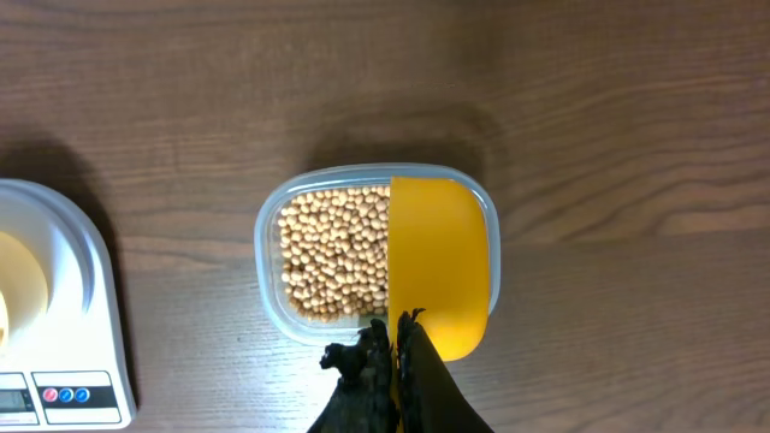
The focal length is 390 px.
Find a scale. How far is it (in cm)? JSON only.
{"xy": [65, 389], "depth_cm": 33.3}
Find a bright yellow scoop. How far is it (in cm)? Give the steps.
Position in the image: (437, 229)
Endpoints: (389, 269), (489, 269)
Apparent size = 489 - 389 = 100 px
Real size ≈ 3.1 cm
Distance from the camera = focal length × real size / apparent size = 390 × 3.1 / 100 = 12.1 cm
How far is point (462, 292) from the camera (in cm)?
11.5
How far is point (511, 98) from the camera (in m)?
0.311
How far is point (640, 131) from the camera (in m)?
0.313
